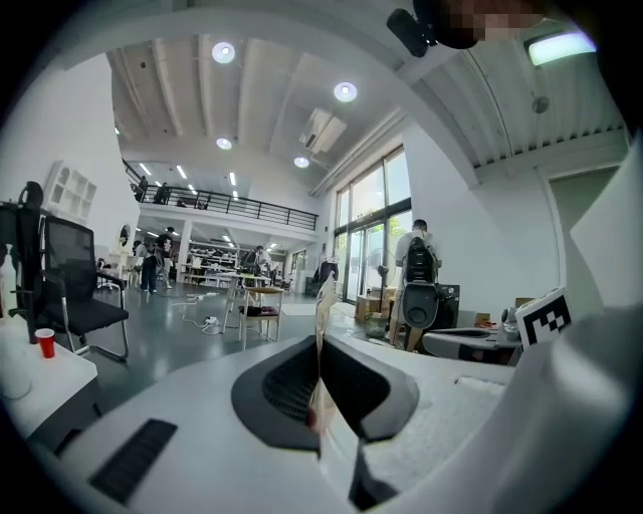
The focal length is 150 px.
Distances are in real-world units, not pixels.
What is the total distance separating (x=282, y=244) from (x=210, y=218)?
3.08 m

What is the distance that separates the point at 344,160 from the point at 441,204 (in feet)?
11.00

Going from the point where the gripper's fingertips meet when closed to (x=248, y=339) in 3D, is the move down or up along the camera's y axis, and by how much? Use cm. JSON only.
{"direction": "down", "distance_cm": 90.5}

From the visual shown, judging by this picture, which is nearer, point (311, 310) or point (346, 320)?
point (346, 320)

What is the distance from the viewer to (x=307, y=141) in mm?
3621

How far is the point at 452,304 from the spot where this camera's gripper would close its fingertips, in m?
1.90

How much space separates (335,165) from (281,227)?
10.071ft

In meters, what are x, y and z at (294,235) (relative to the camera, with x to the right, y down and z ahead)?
(-1.006, -0.898, 5.872)

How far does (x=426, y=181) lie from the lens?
2.30 meters

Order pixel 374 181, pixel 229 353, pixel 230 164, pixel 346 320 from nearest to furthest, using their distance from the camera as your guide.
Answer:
pixel 229 353 < pixel 346 320 < pixel 374 181 < pixel 230 164

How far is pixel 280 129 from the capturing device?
4180 millimetres

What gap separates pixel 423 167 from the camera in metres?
2.34

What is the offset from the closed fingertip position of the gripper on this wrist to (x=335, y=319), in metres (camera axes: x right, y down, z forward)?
(0.274, 1.144, 2.714)

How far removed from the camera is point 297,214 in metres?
6.06

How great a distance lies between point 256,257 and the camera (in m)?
2.13

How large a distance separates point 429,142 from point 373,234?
251.6 cm

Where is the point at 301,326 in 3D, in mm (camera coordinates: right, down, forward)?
(-294, 1087, 2276)

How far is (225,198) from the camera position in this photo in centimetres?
559.4

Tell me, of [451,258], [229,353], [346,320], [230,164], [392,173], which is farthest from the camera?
[230,164]

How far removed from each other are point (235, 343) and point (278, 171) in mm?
6351

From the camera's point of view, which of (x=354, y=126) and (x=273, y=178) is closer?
(x=354, y=126)

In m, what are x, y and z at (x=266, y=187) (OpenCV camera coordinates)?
(-2.163, -2.867, 5.614)

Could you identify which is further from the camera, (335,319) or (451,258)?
(335,319)

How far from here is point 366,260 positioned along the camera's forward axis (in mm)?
4015

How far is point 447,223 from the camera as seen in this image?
198.7 cm

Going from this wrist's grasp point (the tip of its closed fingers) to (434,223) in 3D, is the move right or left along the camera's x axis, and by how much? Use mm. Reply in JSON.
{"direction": "right", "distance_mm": 1915}

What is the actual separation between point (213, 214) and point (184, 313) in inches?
159.55
